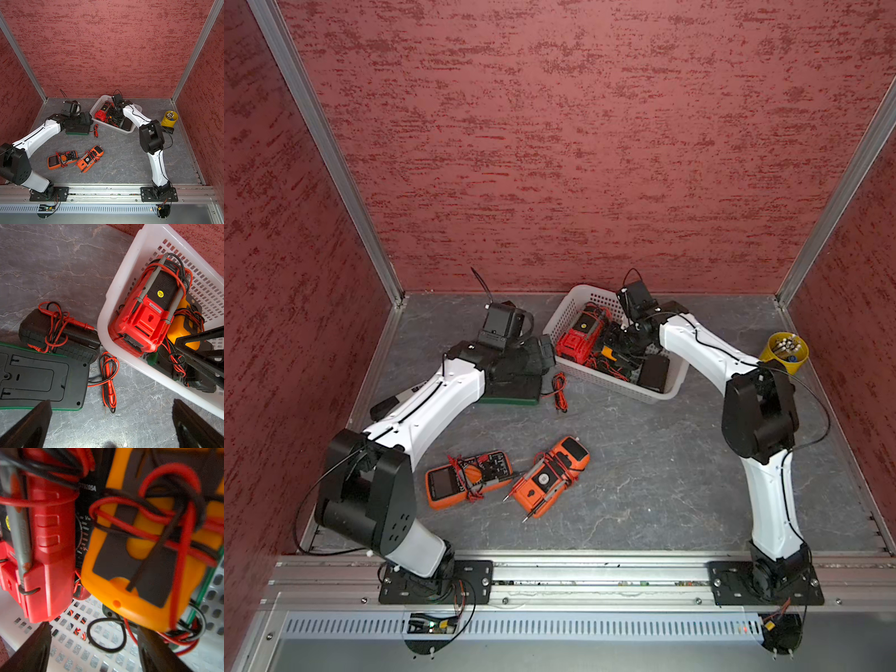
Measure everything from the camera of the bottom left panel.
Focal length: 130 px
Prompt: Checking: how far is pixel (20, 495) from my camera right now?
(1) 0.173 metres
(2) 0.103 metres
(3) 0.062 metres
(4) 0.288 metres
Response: (3)

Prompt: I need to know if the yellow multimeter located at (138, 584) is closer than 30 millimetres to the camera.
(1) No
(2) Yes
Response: (1)

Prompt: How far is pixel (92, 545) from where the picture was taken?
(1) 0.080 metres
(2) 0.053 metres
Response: (1)

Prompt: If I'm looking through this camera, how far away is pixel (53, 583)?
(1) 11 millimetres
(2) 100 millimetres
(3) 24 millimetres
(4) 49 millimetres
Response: (2)

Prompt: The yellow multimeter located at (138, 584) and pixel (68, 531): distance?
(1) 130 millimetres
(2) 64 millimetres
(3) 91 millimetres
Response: (2)

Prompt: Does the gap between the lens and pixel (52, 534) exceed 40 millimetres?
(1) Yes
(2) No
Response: (1)

